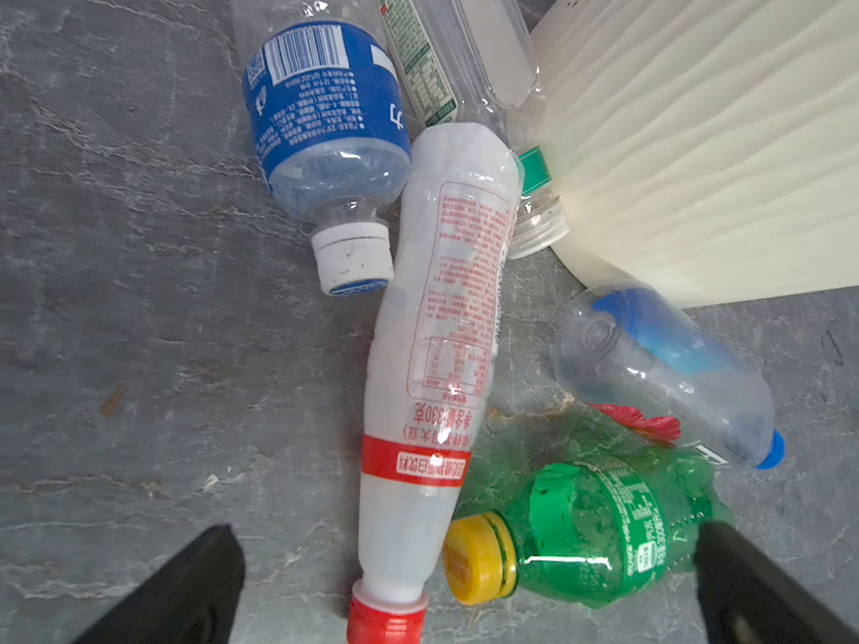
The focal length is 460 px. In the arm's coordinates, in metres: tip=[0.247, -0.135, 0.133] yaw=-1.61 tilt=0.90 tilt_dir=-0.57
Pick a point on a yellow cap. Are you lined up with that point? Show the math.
Yellow cap: pixel (478, 541)
Where the gripper would land if lowered straight down: (298, 493)
Offset right in the picture ≈ 0.062 m
Offset up in the picture ≈ -0.017 m
Picture right, in the arm's axes = (cos(yaw), sin(yaw)) = (cos(-1.61), sin(-1.61)) = (-0.039, -0.999)
Picture up, in the arm's axes = (-sin(yaw), cos(yaw)) = (0.999, -0.039)
Move = offset right · picture right + offset up · picture up = 0.062 · (-0.039, -0.999) + (-0.017) · (0.999, -0.039) = (-0.019, -0.061) m
New position = tip + move = (0.247, -0.135) + (-0.019, -0.061) = (0.228, -0.196) m
Distance to move = √((-0.019)² + (-0.061)²) = 0.064 m
Lined up (within 0.02 m)? 0.064 ≥ 0.02, so no
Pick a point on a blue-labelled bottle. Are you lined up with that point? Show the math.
Blue-labelled bottle: pixel (321, 89)
Where the gripper would land if lowered straight down: (298, 493)
Offset right in the picture ≈ -0.021 m (measured parallel to the ground, though from here the point appears right of the landing spot)
Offset up in the picture ≈ 0.136 m
Picture right, in the arm's axes = (cos(yaw), sin(yaw)) = (cos(-1.61), sin(-1.61)) = (-0.039, -0.999)
Picture up, in the arm's axes = (-sin(yaw), cos(yaw)) = (0.999, -0.039)
Move = offset right · picture right + offset up · picture up = -0.021 · (-0.039, -0.999) + 0.136 · (0.999, -0.039) = (0.137, 0.016) m
New position = tip + move = (0.247, -0.135) + (0.137, 0.016) = (0.384, -0.119) m
Distance to move = √(0.137² + 0.016²) = 0.138 m
Lined up (within 0.02 m)? 0.138 ≥ 0.02, so no
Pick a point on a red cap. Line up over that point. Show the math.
Red cap: pixel (384, 636)
Where the gripper would land if lowered straight down: (298, 493)
Offset right in the picture ≈ 0.029 m
Offset up in the picture ≈ -0.046 m
Picture right, in the arm's axes = (cos(yaw), sin(yaw)) = (cos(-1.61), sin(-1.61)) = (-0.039, -0.999)
Picture up, in the arm's axes = (-sin(yaw), cos(yaw)) = (0.999, -0.039)
Move = offset right · picture right + offset up · picture up = 0.029 · (-0.039, -0.999) + (-0.046) · (0.999, -0.039) = (-0.047, -0.027) m
New position = tip + move = (0.247, -0.135) + (-0.047, -0.027) = (0.200, -0.162) m
Distance to move = √((-0.047)² + (-0.027)²) = 0.054 m
Lined up already (within 0.02 m)? 0.054 ≥ 0.02, so no
